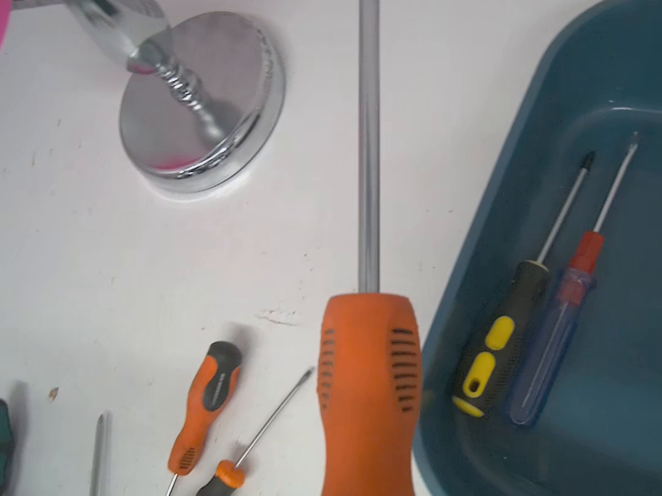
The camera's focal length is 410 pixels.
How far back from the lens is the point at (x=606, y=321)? 21.3 cm
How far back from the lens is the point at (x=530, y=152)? 21.9 cm
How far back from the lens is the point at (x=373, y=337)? 8.4 cm
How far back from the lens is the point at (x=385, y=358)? 8.3 cm
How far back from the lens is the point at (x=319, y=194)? 30.6 cm
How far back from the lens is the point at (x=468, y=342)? 21.6 cm
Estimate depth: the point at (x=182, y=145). 33.4 cm
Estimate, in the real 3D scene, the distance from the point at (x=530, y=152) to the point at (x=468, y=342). 9.7 cm
